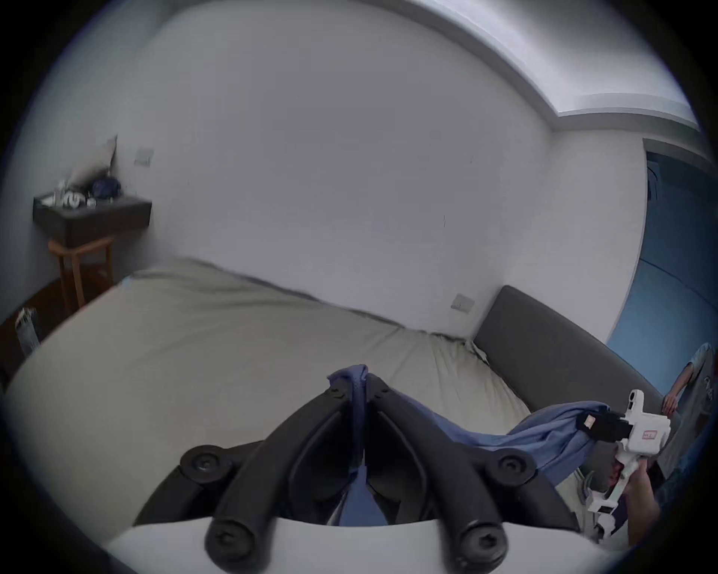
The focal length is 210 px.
Which one is more distant from the lens: the spot at pixel (463,382) or the spot at pixel (487,305)? spot at pixel (487,305)
Give me the direct distance from the spot at pixel (519,296) to the spot at pixel (475,220). In cm, please. Just the number. 55.6
I'd like to know the distance between the spot at pixel (442,322) and the spot at pixel (487,305). In cm, please. Just the number. 37.2
what's the real distance the spot at pixel (456,121) to the spot at pixel (489,190)
In cm, please. Just the number. 44.8
Checking: how far is the spot at pixel (489,190) from my camera right now in cm? Just the number. 102.3
Please compare the spot at pixel (475,220) and the spot at pixel (442,322) and say which is nearer to the camera. spot at pixel (475,220)
Estimate the camera's range to the spot at pixel (519,296). In cm, please. Just the number. 109.6
